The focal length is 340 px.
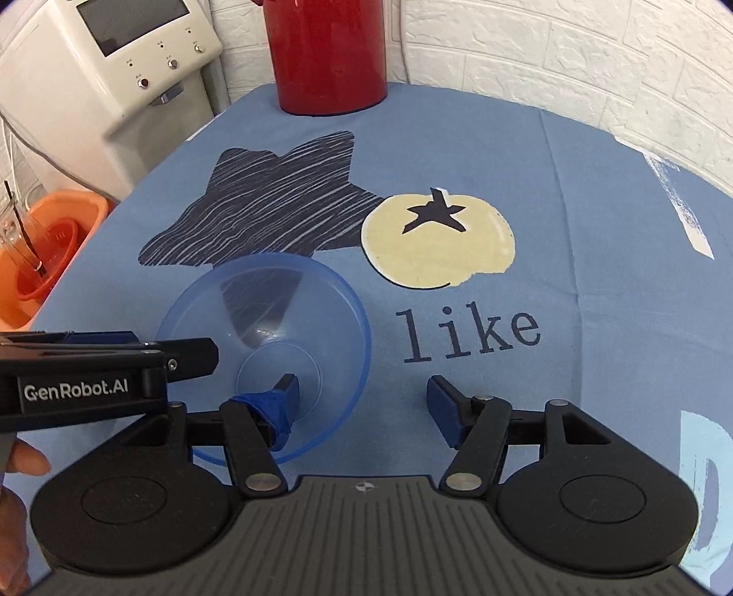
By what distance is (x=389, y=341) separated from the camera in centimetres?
18.6

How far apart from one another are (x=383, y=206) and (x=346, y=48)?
0.21 m

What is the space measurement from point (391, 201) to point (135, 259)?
213mm

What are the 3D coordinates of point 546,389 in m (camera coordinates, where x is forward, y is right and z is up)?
(0.163, 0.098, -0.050)

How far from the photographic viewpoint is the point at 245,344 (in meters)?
0.18

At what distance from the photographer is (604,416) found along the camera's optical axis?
0.493ft

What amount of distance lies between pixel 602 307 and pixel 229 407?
0.22 metres

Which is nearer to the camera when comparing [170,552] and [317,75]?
[170,552]

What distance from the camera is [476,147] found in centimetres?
29.6

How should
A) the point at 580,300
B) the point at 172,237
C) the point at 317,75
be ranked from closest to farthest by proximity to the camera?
1. the point at 580,300
2. the point at 172,237
3. the point at 317,75

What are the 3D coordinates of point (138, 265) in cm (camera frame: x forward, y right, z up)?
(22.9, -18.2, 2.6)

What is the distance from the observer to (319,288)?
16.3cm

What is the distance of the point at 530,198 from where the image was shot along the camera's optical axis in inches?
9.87

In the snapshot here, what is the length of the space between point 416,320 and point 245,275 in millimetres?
96

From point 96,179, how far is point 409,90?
1.598 ft

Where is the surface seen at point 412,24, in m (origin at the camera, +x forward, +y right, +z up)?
(0.328, 0.058, 0.346)

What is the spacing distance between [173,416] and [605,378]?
0.21 m

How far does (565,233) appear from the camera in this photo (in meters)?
0.23

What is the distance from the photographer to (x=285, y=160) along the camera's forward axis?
0.29 metres

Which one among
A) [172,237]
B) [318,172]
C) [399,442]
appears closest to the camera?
[399,442]

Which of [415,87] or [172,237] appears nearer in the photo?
[172,237]

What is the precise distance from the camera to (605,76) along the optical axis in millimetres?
283

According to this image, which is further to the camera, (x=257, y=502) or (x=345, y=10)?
(x=345, y=10)
